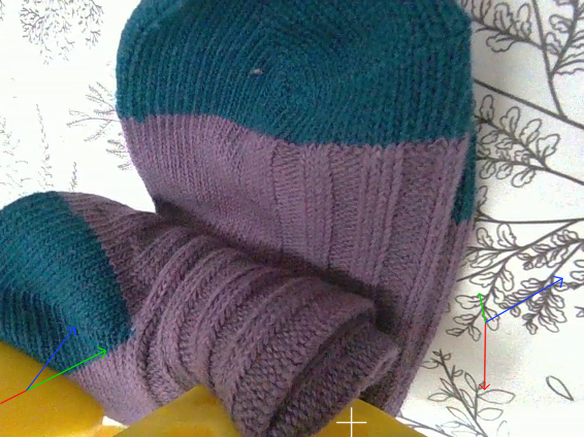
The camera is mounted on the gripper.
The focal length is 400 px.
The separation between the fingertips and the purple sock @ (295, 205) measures 0.046 meters.
